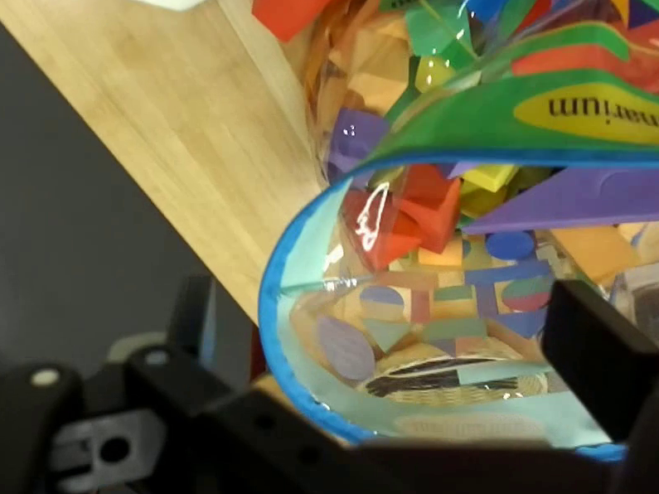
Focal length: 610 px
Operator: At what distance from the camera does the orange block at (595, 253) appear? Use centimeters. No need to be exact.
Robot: About 48 centimeters.
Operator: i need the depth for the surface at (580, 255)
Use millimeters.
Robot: About 478 millimeters.
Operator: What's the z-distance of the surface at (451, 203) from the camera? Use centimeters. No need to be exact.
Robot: About 48 centimeters.
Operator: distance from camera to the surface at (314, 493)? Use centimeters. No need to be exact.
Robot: About 8 centimeters.
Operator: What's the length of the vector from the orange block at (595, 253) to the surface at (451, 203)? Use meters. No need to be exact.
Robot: About 0.11 meters.
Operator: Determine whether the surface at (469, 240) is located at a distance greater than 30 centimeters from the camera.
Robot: Yes.
